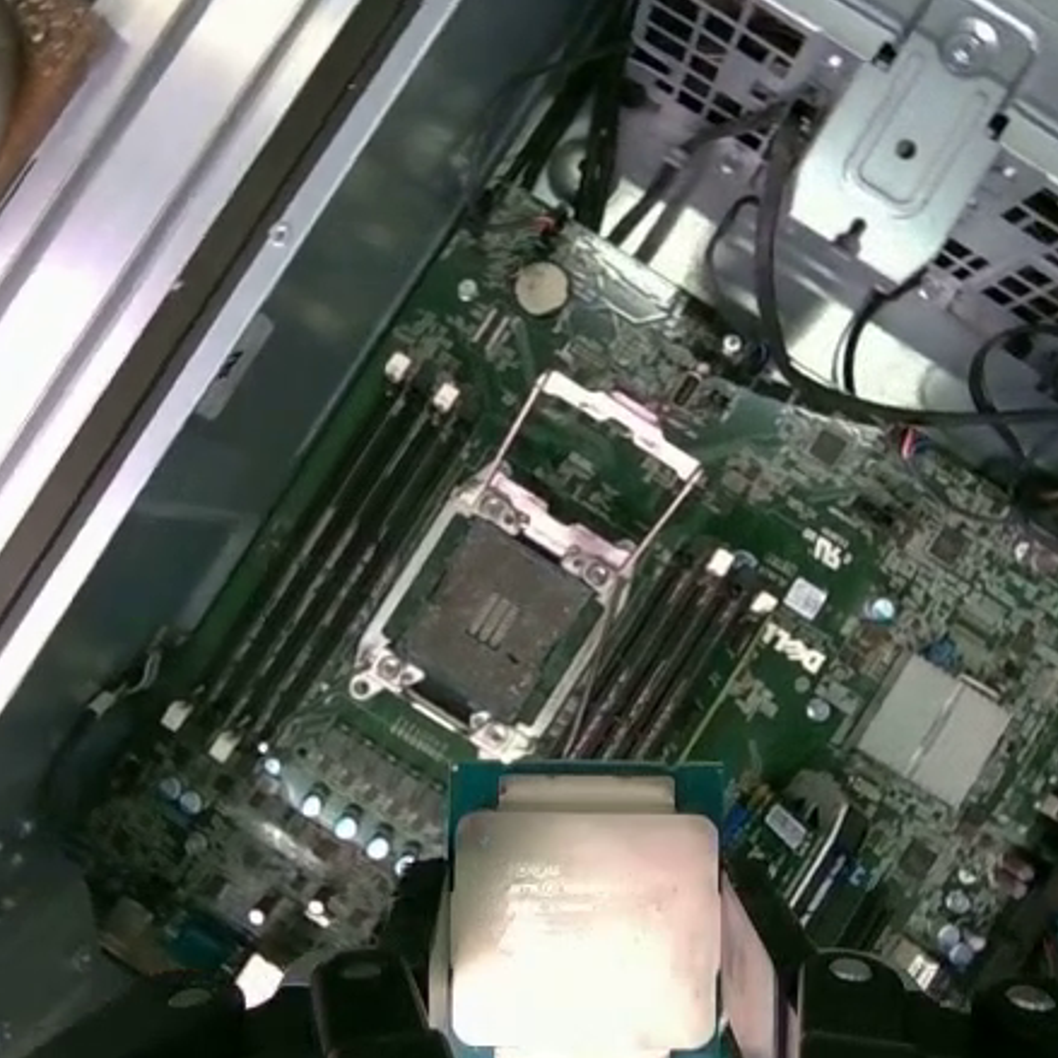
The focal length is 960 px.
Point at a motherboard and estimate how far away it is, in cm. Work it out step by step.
Location: (565, 536)
Opposite edges: (258, 534), (969, 974)
Size in the image = √((969 - 258)² + (974 - 534)²) = 836 px
Actual size ≈ 30.7 cm
Depth = focal length · actual size / size in the image = 960 · 30.7 / 836 = 35.3 cm
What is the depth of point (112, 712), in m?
0.321
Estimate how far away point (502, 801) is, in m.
0.153
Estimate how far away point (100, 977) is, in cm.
29.1
